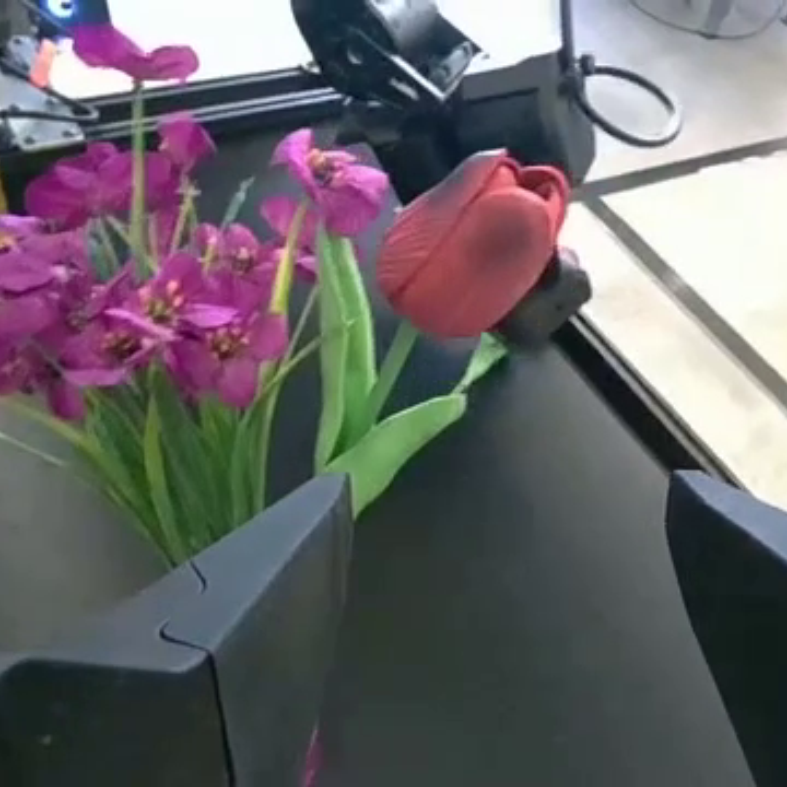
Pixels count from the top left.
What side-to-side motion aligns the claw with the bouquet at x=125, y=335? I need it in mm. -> 103 mm left
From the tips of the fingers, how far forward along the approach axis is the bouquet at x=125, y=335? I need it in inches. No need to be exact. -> 4 in
